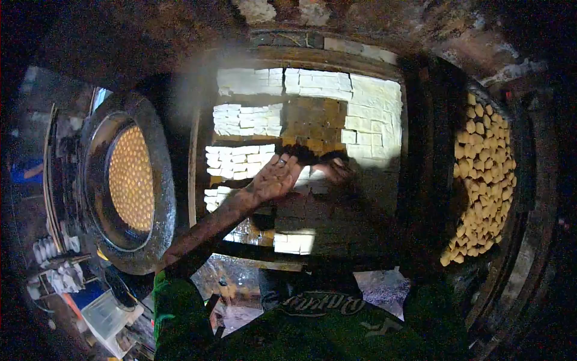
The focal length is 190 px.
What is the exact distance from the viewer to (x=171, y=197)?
0.651 metres

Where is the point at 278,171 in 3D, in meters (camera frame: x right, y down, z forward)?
(-0.025, -0.026, 0.414)

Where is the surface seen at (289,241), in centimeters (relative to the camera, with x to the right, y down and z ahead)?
(0.0, 15.6, 47.9)

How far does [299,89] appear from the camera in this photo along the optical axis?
0.431 meters

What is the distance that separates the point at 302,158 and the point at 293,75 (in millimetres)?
224

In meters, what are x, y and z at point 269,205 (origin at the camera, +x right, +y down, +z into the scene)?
(-0.051, 0.055, 0.459)

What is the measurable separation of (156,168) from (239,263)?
3.301 feet

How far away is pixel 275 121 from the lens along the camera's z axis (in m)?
0.443

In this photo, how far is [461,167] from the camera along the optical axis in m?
0.327

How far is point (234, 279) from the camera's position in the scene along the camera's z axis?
1.377 meters

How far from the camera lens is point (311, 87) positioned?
1.406ft

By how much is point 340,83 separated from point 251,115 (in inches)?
9.78

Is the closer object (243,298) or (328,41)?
(328,41)

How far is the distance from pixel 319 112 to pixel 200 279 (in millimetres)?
1680

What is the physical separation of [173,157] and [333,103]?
2.088 ft

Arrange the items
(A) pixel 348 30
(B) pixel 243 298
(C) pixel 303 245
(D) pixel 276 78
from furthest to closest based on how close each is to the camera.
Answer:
(B) pixel 243 298 → (A) pixel 348 30 → (C) pixel 303 245 → (D) pixel 276 78

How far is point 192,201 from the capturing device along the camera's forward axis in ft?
1.445

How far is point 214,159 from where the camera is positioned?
0.446 m

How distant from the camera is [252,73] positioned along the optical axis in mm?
426

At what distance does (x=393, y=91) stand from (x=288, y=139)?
1.152 ft

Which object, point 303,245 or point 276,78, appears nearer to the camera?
point 276,78

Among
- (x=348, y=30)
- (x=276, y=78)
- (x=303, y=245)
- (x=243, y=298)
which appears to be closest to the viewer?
(x=276, y=78)

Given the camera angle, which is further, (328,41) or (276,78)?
(328,41)
